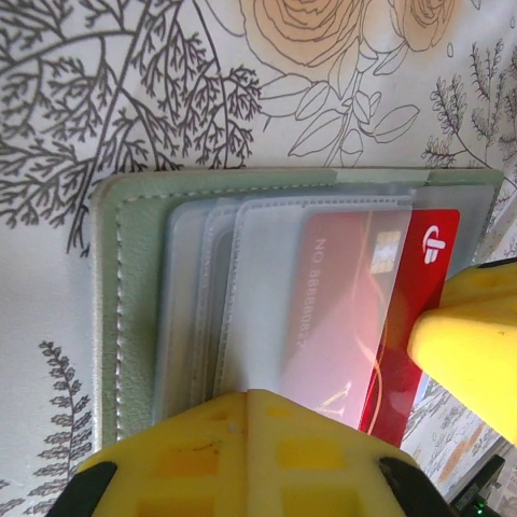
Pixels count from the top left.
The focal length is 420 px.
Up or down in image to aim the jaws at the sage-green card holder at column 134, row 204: up
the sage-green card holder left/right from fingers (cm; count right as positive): -2
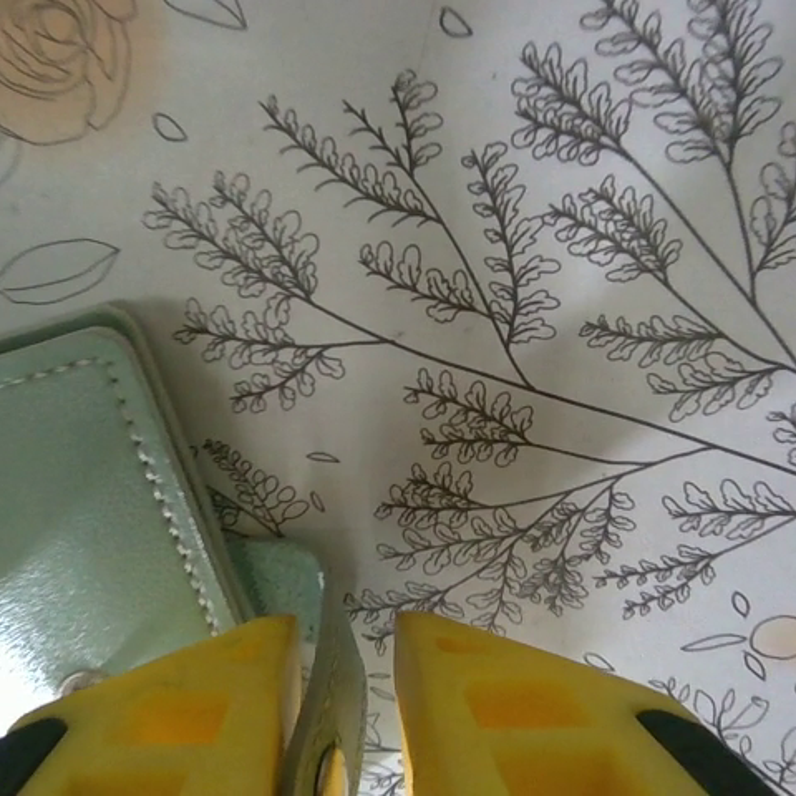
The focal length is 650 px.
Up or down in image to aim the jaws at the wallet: up
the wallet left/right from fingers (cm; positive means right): -5
